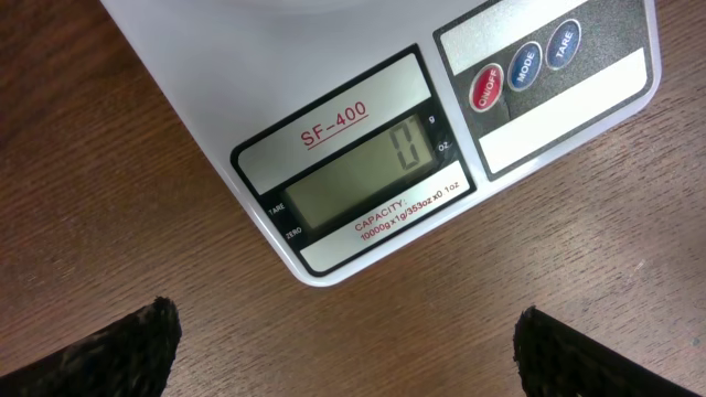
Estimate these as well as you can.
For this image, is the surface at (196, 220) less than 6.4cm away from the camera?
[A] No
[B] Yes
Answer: [A] No
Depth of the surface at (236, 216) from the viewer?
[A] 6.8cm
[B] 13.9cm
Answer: [B] 13.9cm
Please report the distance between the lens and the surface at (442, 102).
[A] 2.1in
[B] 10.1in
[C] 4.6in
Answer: [C] 4.6in
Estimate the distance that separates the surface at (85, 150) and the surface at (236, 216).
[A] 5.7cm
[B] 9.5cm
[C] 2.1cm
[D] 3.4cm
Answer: [A] 5.7cm
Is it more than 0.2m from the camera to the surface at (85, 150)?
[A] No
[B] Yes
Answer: [A] No
